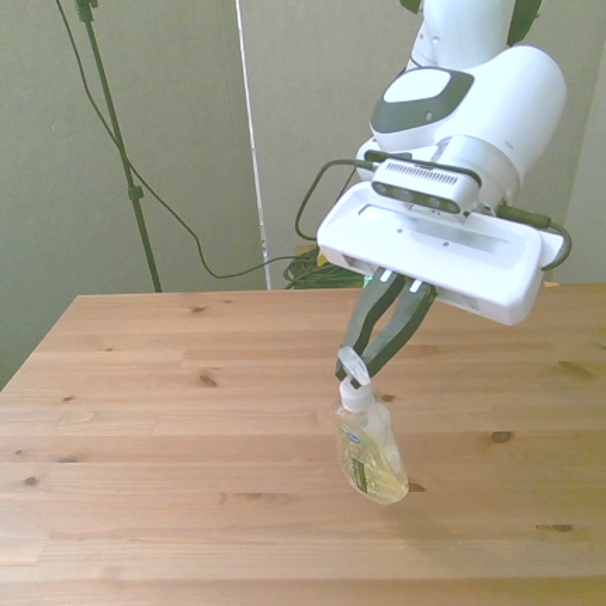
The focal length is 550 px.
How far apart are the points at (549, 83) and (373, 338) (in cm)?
27.4
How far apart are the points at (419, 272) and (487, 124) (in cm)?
14.3
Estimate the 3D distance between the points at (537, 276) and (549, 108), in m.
0.164
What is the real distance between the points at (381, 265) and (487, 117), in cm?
15.5
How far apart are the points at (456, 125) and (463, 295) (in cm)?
15.5
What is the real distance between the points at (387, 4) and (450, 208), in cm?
34.7
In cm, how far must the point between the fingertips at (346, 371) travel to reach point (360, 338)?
3.0
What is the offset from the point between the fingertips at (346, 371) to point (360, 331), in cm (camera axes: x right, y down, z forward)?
1.1, -3.3, 0.0
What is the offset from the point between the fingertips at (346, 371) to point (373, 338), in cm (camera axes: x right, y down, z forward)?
2.1, -2.8, -0.7
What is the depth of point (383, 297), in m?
0.458
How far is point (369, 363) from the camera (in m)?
0.450
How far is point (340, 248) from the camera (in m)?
0.495
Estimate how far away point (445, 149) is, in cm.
46.8
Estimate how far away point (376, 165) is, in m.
0.505
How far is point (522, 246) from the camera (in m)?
0.424
